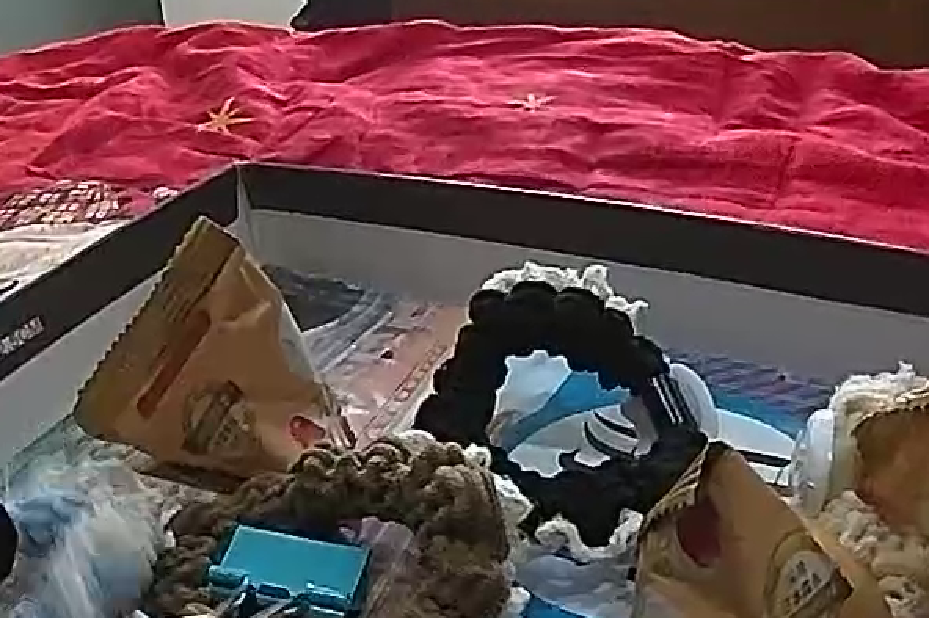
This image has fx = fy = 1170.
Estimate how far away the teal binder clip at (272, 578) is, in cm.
20.9
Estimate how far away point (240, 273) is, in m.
0.231
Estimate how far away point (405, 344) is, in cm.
29.2
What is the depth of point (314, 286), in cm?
32.1
